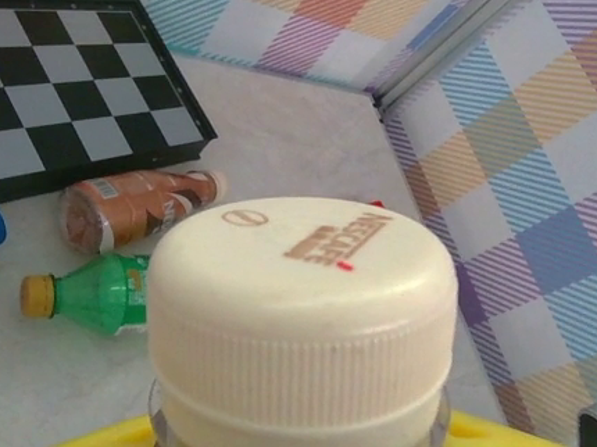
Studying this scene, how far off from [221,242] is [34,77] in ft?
1.505

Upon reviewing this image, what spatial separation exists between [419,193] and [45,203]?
57.2 centimetres

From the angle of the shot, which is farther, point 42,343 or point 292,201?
point 42,343

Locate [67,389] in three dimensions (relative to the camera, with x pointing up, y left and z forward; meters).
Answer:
(-0.121, 0.169, 0.392)

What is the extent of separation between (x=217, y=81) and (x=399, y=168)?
295 mm

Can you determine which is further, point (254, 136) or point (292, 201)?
point (254, 136)

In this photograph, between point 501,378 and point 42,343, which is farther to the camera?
point 501,378

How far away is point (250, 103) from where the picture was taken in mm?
665

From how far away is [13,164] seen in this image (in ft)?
1.330

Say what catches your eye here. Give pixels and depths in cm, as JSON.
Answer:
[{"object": "green bottle", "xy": [97, 294], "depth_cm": 38.7}, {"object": "counter", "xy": [271, 131], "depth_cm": 66.4}, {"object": "cream cap", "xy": [301, 297], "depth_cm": 5.4}]

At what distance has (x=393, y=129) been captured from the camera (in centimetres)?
88.0

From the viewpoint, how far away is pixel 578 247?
677 millimetres

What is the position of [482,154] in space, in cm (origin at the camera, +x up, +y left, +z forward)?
(9.8, -26.1, 77.8)

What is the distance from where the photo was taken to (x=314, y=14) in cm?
68.1

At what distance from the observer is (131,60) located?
1.722 ft

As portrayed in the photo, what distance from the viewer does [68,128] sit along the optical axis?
449 mm

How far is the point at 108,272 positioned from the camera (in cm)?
39.2

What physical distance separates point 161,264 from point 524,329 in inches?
29.55
